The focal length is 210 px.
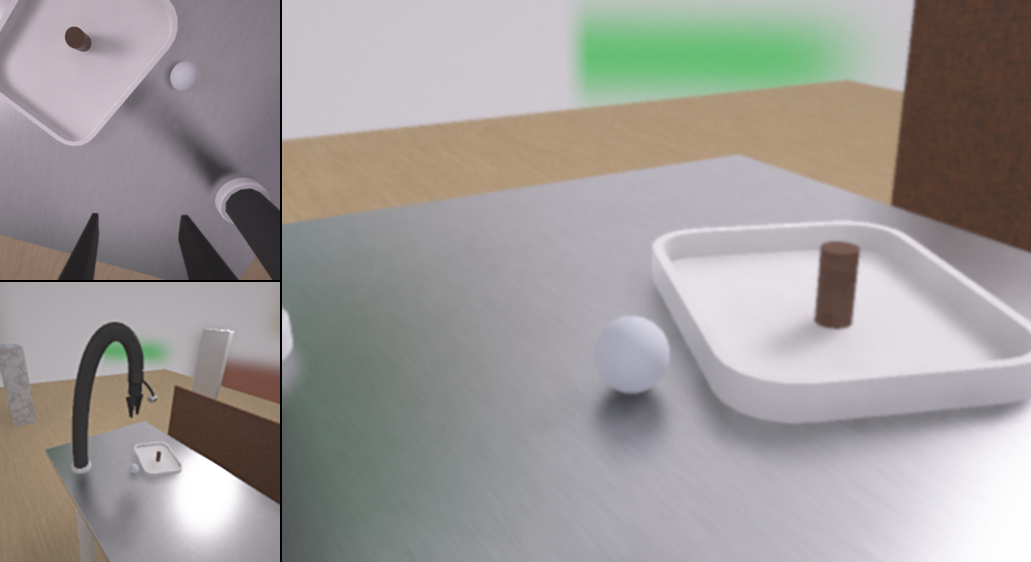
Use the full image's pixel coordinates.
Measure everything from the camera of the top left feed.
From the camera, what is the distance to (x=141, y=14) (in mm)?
300

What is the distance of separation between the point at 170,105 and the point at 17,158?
28.5 cm

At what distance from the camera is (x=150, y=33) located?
1.012 ft

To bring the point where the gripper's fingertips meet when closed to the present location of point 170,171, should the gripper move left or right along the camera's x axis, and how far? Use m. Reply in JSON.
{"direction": "right", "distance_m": 0.056}

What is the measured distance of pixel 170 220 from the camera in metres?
0.421

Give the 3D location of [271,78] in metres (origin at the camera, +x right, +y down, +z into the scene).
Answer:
(0.204, -0.096, 0.344)

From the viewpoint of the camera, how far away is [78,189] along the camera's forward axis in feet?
1.269

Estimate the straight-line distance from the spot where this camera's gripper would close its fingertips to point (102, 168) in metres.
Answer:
0.270

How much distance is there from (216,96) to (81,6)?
9.58 inches

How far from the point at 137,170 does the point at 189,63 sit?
0.642ft

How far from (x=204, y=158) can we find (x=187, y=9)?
0.236 m

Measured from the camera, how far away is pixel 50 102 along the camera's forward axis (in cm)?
33.0

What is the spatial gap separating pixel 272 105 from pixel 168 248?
0.333 m

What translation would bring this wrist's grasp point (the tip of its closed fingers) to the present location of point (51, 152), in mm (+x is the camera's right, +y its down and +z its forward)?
(-157, -24, 245)

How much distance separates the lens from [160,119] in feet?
1.161

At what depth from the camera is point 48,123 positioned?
1.097ft

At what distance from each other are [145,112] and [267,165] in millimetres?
239

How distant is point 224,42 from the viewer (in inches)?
12.69

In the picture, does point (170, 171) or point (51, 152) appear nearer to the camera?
point (51, 152)

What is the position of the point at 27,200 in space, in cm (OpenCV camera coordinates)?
(-21.8, 11.8, 38.8)

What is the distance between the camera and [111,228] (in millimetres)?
420

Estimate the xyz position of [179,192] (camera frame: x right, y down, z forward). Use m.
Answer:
(0.074, 0.100, 0.401)
